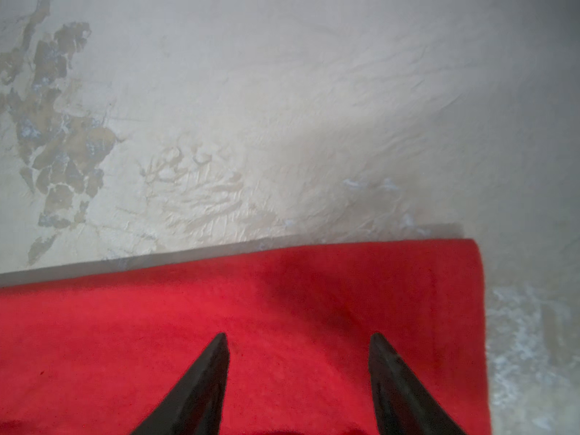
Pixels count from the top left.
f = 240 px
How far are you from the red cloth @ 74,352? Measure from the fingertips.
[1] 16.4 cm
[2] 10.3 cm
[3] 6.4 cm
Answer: [1] 16.4 cm
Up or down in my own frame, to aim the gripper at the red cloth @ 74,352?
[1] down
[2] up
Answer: [1] down
